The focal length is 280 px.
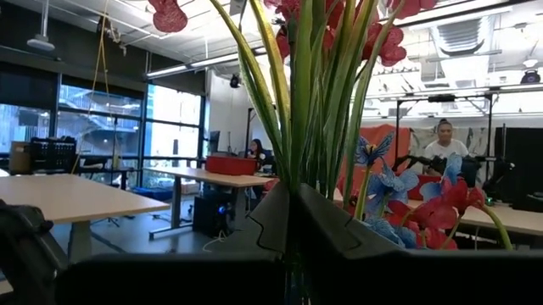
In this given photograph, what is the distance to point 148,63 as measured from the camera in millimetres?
4896

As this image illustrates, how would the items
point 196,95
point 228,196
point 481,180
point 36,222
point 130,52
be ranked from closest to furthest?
point 36,222 → point 481,180 → point 228,196 → point 130,52 → point 196,95

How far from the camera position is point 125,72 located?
464.5 centimetres

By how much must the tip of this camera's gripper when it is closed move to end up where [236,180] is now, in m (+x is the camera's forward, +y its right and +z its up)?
(2.772, -0.360, -0.298)

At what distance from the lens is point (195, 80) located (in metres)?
5.289

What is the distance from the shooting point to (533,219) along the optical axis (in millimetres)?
1701

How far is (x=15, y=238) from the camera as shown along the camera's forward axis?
287 millimetres

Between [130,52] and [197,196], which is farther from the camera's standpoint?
[130,52]

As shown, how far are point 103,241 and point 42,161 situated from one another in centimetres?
124.8

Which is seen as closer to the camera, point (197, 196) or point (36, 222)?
point (36, 222)

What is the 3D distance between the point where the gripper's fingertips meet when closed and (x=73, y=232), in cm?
177.2

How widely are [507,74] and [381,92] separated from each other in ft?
5.615

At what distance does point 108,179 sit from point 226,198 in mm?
1840

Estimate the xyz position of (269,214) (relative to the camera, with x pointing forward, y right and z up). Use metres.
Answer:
(0.076, 0.000, -0.018)

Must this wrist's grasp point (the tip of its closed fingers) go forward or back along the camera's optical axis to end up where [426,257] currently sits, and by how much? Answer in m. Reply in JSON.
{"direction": "back", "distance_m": 0.073}

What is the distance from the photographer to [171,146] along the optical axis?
504.2 cm

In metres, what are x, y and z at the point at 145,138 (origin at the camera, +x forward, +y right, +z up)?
(4.796, -2.167, 0.210)

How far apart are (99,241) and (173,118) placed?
2577 millimetres

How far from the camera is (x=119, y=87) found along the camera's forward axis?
457.9cm

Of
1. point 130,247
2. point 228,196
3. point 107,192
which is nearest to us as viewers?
point 107,192

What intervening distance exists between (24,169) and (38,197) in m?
2.173

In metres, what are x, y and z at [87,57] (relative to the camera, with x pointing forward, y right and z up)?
(4.272, -2.847, 1.461)

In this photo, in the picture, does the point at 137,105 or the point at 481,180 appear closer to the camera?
the point at 481,180

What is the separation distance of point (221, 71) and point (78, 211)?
13.671 ft

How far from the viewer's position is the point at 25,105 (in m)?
3.755

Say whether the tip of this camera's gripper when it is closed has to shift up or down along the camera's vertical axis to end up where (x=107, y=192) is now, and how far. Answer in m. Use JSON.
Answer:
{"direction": "down", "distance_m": 0.272}

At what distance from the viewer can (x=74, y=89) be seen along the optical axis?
4.189m
